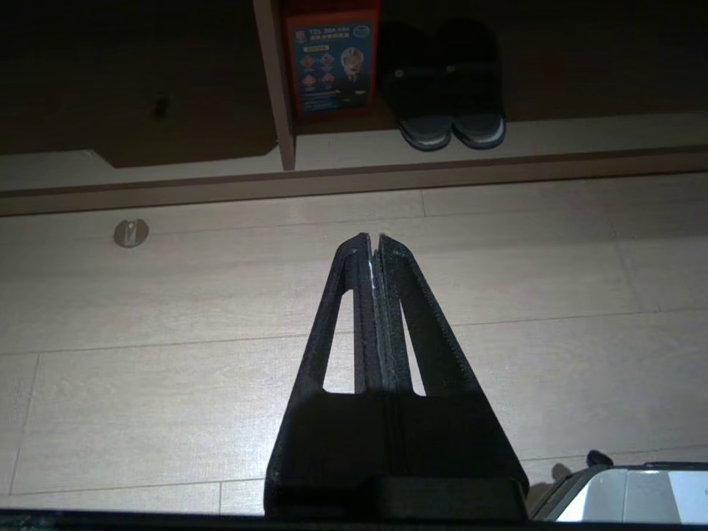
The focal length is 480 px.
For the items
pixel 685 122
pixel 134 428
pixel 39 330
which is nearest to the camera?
pixel 134 428

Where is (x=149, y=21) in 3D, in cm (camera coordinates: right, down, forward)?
(-39.1, -46.7, 89.9)

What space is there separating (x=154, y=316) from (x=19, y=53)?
58.4cm

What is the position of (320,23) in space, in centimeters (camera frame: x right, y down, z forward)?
(-4.6, -33.3, 66.0)

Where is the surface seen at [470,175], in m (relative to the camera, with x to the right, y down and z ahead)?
(0.194, -0.150, 0.812)

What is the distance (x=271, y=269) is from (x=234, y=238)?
0.086 metres

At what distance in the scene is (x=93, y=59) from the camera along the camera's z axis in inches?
33.76

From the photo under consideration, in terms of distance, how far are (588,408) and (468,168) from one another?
404 millimetres

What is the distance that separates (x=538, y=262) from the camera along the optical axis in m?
0.782

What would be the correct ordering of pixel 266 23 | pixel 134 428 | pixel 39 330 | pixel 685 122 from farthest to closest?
pixel 685 122 > pixel 39 330 > pixel 134 428 > pixel 266 23

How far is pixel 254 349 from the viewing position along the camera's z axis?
2.322ft

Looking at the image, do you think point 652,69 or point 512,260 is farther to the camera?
point 652,69

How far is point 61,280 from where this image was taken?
2.466ft

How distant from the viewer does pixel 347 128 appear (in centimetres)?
80.2

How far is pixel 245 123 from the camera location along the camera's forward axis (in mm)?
802

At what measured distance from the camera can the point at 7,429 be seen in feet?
2.135

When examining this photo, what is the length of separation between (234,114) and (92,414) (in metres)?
0.520

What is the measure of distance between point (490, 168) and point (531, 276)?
0.617ft

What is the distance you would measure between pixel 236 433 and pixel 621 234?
0.682 m

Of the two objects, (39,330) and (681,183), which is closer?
(39,330)

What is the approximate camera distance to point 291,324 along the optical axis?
0.727 metres

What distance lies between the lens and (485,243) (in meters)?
0.796

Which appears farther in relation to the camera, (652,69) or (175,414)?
(652,69)
